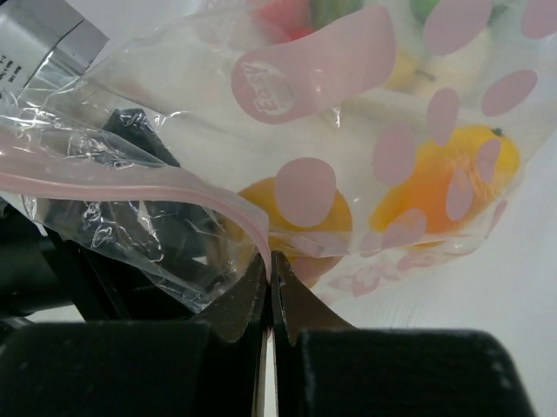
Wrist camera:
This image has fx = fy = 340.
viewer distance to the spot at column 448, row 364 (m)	0.03
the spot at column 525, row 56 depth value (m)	0.36
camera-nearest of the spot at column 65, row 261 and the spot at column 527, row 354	spot at column 65, row 261
